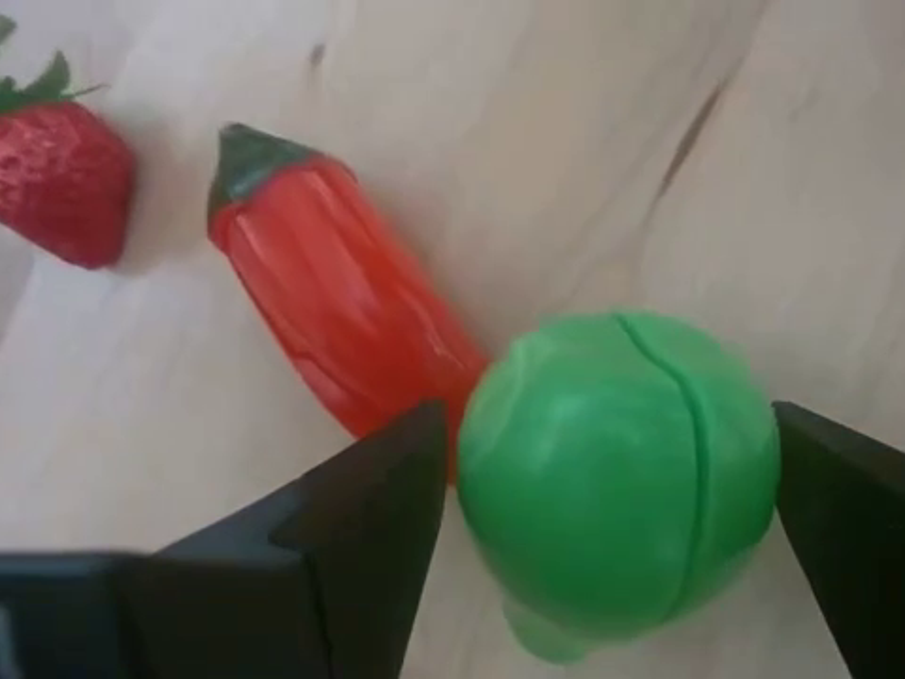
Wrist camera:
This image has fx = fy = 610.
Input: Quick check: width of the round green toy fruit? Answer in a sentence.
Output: It measures about 52 mm.
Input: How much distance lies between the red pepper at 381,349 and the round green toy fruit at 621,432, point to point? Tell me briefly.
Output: Just about 49 mm.
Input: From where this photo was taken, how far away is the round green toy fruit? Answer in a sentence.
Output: It's 90 mm away.
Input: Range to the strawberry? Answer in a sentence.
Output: The strawberry sits about 126 mm away.
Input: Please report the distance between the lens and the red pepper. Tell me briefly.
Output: 113 mm, roughly.
